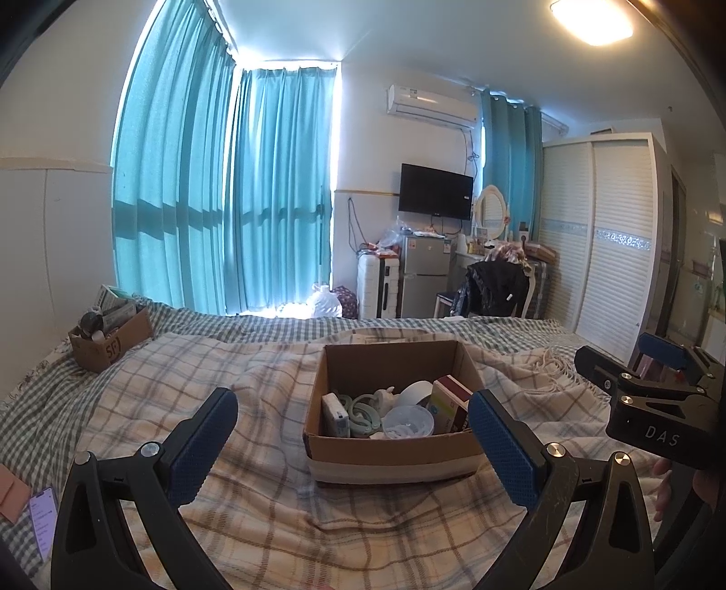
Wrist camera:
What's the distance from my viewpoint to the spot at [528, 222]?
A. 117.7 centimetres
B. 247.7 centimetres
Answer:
B
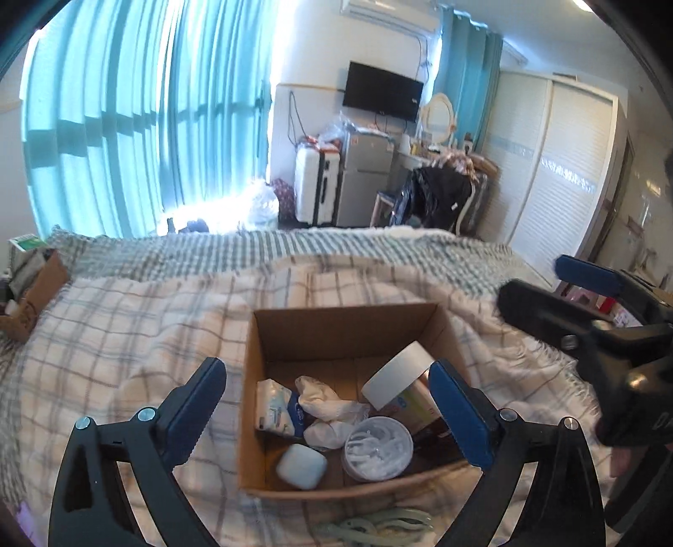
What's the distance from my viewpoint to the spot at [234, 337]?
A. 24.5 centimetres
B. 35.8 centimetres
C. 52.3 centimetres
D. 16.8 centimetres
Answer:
B
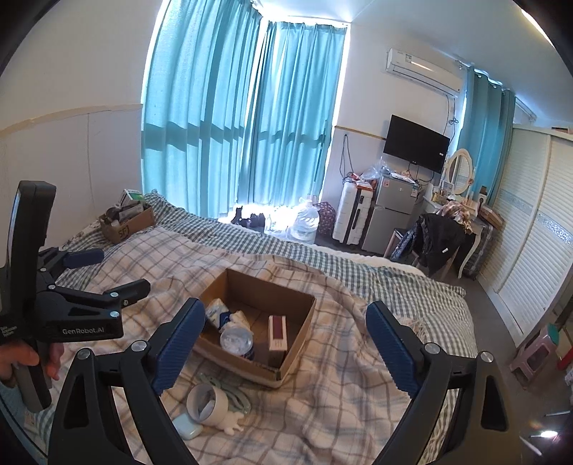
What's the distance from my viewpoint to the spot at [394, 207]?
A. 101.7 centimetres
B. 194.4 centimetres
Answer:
B
